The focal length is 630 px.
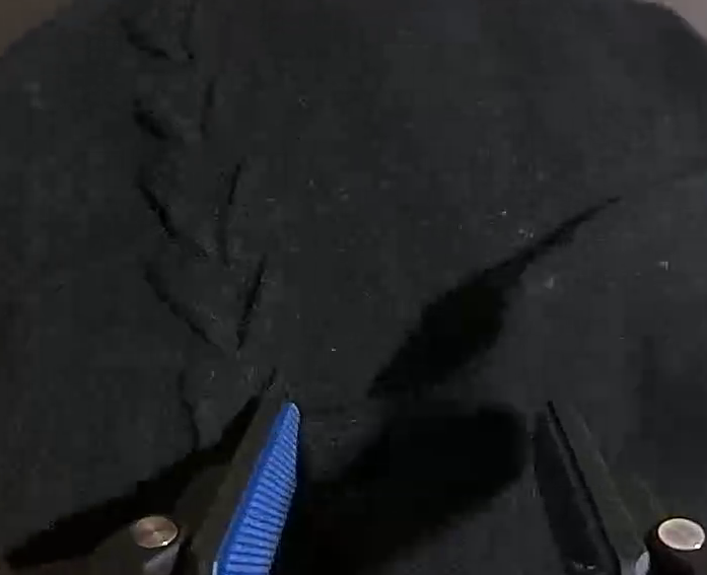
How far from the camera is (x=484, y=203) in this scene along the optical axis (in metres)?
0.17

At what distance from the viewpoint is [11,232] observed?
0.12m

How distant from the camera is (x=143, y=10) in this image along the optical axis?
148mm

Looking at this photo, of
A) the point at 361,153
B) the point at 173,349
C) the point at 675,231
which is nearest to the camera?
the point at 173,349

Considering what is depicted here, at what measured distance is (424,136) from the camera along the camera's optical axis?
0.17m

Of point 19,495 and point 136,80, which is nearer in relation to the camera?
point 19,495

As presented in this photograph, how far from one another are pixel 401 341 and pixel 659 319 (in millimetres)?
99

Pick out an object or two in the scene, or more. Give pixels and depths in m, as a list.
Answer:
- black knit sweater (390, 168): 0.162 m

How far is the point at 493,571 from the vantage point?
0.425 feet

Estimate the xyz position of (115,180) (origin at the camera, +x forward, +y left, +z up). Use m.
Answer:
(0.132, 0.054, 0.023)

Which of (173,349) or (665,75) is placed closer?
(173,349)

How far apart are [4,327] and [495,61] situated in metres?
0.17

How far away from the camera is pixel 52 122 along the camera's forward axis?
129mm

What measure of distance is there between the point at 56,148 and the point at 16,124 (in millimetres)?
12

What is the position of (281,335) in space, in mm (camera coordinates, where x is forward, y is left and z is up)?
(135, 16, -10)

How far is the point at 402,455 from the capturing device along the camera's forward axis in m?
0.14

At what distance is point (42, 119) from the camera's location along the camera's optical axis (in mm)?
129

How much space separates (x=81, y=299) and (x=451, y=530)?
0.09m
